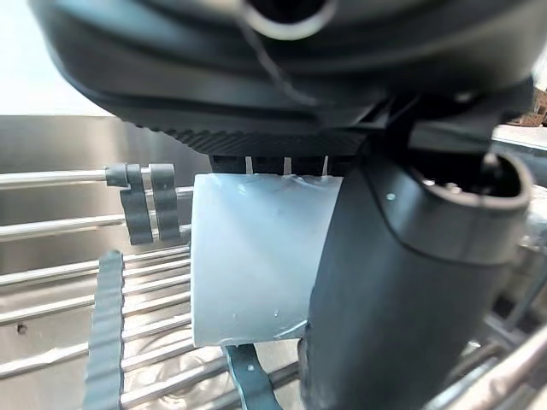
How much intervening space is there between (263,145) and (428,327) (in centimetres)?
6.4

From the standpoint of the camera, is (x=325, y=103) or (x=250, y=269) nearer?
(x=325, y=103)

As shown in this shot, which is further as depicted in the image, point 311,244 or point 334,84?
point 311,244

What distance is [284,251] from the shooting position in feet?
0.284

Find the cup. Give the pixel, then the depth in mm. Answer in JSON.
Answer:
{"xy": [248, 256], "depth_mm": 85}

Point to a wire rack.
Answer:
[50, 283]

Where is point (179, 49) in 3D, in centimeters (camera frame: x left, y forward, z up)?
(1.7, 4.1, 2.7)

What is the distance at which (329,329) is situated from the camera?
0.225ft

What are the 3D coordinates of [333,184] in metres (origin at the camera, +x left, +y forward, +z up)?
(-0.018, 0.095, 0.013)

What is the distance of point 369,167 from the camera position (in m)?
0.056

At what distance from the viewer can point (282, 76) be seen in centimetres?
4.5

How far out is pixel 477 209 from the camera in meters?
0.042

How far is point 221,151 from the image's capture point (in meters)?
0.085

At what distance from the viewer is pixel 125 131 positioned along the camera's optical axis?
0.940 ft

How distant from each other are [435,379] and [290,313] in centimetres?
4.5

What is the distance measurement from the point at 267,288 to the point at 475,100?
7.2 cm

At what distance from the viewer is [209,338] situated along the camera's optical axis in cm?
8.7

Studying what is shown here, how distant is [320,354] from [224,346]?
3.7 centimetres

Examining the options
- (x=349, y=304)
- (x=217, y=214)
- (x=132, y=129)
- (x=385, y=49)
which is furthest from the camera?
(x=132, y=129)
